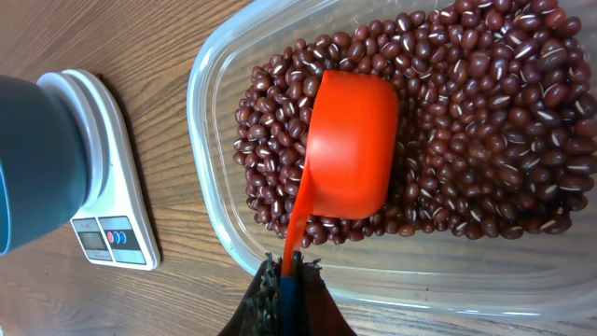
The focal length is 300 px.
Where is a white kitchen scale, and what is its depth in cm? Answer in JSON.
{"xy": [110, 224], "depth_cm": 32.1}
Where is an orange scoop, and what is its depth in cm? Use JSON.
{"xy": [345, 180], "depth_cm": 10.6}
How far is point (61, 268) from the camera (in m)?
0.49
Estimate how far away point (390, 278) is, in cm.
18.1
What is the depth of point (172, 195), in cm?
28.6
